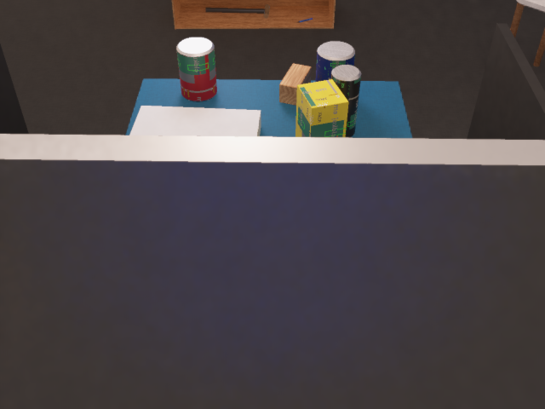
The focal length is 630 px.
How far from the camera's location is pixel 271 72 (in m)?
2.902

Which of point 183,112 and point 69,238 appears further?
point 183,112

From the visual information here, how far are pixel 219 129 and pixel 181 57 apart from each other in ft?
0.594

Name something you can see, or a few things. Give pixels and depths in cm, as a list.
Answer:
- box (321,110): 104.6 cm
- block (292,81): 127.1 cm
- can (197,69): 123.7 cm

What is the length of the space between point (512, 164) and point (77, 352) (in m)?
0.284

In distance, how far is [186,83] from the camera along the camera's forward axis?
126.3 cm

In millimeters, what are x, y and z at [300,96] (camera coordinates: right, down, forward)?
(48, -185, 1086)

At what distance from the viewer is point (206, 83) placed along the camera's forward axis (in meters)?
1.264

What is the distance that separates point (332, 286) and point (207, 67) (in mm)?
955

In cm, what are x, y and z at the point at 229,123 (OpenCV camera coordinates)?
(-8.0, -15.1, 117.4)

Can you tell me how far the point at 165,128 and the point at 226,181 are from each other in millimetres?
882

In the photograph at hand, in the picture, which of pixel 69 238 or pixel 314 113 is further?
pixel 314 113

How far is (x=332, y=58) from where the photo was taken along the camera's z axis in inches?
47.57

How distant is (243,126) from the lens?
3.824 ft

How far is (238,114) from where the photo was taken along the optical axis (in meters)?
1.194

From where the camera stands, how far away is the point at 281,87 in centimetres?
126.6

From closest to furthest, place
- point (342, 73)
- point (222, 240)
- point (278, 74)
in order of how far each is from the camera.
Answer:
point (222, 240) → point (342, 73) → point (278, 74)

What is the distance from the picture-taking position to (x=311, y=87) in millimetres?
1084
